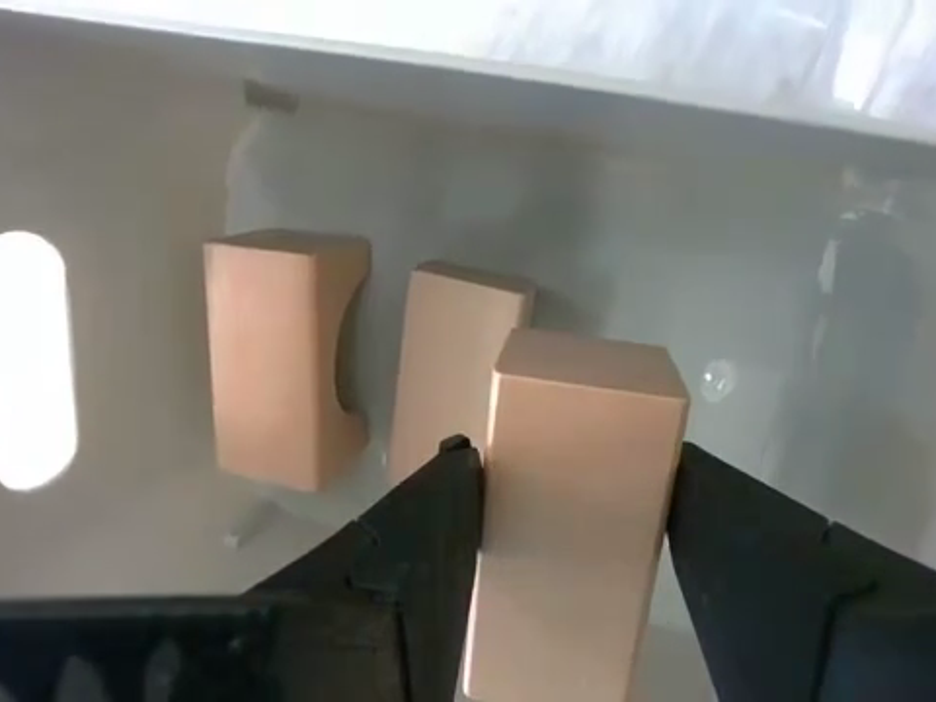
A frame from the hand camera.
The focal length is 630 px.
**Question:** Looking at the wrist camera feed, what's the up/down separation between the pale tan block seen at (574,418) and the gripper's pointing line in cm?
**Answer:** up 1.4

